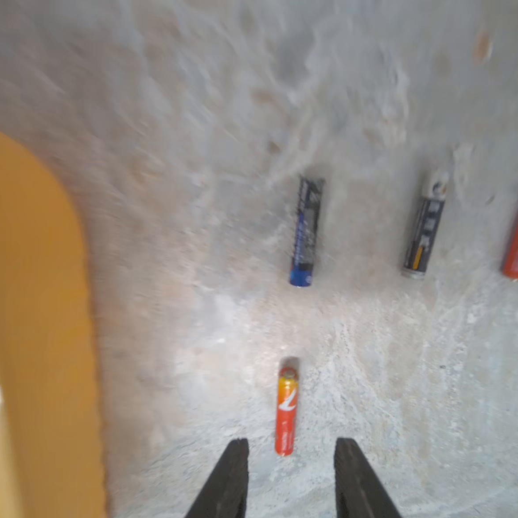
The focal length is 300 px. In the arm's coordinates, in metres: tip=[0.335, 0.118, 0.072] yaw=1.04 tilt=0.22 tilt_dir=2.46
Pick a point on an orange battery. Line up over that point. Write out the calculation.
Orange battery: pixel (286, 410)
Spot straight below the gripper: (289, 356)
Error right in the picture ≈ -0.002 m
Error up in the picture ≈ -0.023 m
Picture right, in the arm's axes = (cos(yaw), sin(yaw)) = (cos(1.04), sin(1.04)) = (0.506, 0.862)
Picture up, in the arm's axes = (-sin(yaw), cos(yaw)) = (-0.862, 0.506)
Move = error right × picture right + error up × picture up = -0.002 × (0.506, 0.862) + (-0.023) × (-0.862, 0.506) = (0.019, -0.013) m
Target = tip + move = (0.335, 0.118) + (0.019, -0.013) = (0.354, 0.105) m
Length of the move = √(0.019² + (-0.013)²) = 0.023 m
Lined up to begin with (within 0.02 m)? 0.023 ≥ 0.02, so no
